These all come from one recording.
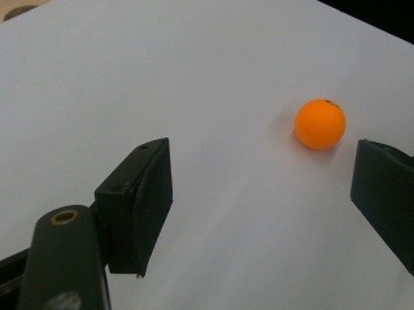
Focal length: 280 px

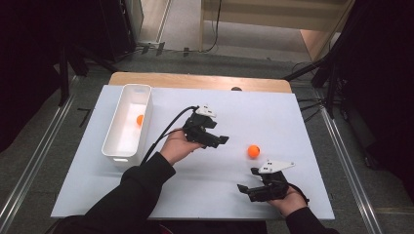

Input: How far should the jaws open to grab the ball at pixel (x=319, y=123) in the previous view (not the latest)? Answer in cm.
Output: I'd estimate 3.9 cm.
